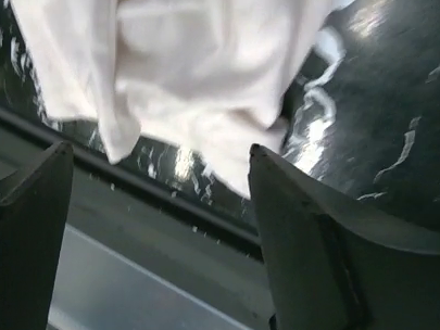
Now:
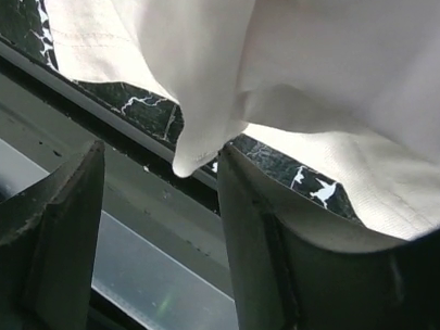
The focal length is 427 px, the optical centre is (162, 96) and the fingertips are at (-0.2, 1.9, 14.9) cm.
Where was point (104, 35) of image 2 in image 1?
[68, 88]
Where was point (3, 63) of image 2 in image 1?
[13, 128]
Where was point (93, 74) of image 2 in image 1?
[67, 114]
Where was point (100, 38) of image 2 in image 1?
[67, 91]
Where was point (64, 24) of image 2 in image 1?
[48, 87]
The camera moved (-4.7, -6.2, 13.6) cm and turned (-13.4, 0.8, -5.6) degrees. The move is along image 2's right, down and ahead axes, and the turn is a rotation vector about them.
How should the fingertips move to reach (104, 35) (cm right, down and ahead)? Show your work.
Same point in image 1: (68, 88)
Lens distortion: small
Corrected for the turn = (68, 88) rotated by (13.4, -0.8, 5.6) degrees = (65, -24)
Disparity in y = -24 − 35 = -59 px
Pixels from centre = -24 − 96 = -120 px
Depth = (focal length × move down − pixels from centre × move ahead) / disparity = (427 × (-6.2) − (-120) × 13.6) / (-59) = (-2647.4 − (-1632)) / (-59) = -1015.4 / (-59) = 17.2 cm
Right of the camera = (x − centre x) × depth / focal length = (104 − 162) × 17.2 / 427 = -2.3 cm
Down from the camera = (y − centre y) × depth / focal length = (35 − 96) × 17.2 / 427 = -2.5 cm
From the fingertips = (right, down, depth) − fingertips = (-2.3, -2.5, 17.2) − (-0.2, 1.9, 14.9) = (-2.1, -4.4, 2.3) cm
Between the fingers? no
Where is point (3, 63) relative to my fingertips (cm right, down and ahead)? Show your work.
Same point in image 1: (13, 128)
Lens distortion: small
Corrected for the turn = (13, 128) rotated by (13.4, -0.8, 5.6) degrees = (7, 12)
Disparity in y = 12 − 63 = -51 px
Pixels from centre = 12 − 96 = -84 px
Depth = (focal length × move down − pixels from centre × move ahead) / disparity = (427 × (-6.2) − (-84) × 13.6) / (-51) = (-2647.4 − (-1142.4)) / (-51) = -1505 / (-51) = 29.5 cm
Right of the camera = (x − centre x) × depth / focal length = (3 − 162) × 29.5 / 427 = -11.0 cm
Down from the camera = (y − centre y) × depth / focal length = (63 − 96) × 29.5 / 427 = -2.3 cm
From the fingertips = (right, down, depth) − fingertips = (-11.0, -2.3, 29.5) − (-0.2, 1.9, 14.9) = (-10.8, -4.2, 14.6) cm
Between the fingers? no
